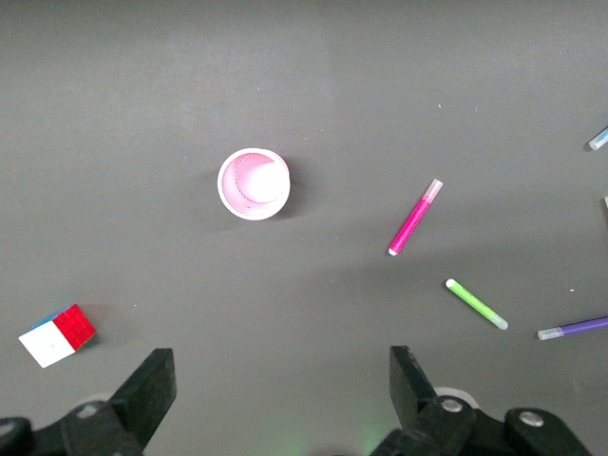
For the spot at pixel (x=277, y=62) versus the spot at pixel (x=268, y=305), the deeper object is the spot at pixel (x=268, y=305).
For the spot at pixel (x=247, y=280) versus the spot at pixel (x=252, y=26), the deeper object is the spot at pixel (x=247, y=280).
The camera sees the pink cup located at (x=253, y=184) at a depth of 55.3 centimetres.
